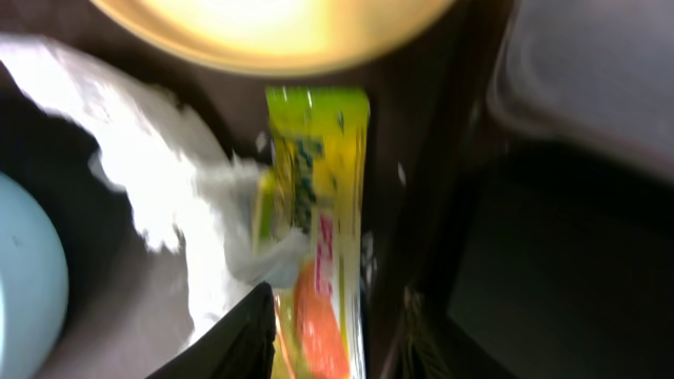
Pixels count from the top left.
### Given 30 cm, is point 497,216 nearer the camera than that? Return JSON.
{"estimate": true}

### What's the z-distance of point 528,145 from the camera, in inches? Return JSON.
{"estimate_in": 6.2}

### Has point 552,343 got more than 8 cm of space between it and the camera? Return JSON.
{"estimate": true}

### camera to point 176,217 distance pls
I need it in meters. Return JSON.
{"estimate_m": 0.124}

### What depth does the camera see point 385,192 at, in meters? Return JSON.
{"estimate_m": 0.150}

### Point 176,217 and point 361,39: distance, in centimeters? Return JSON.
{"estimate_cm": 10.4}

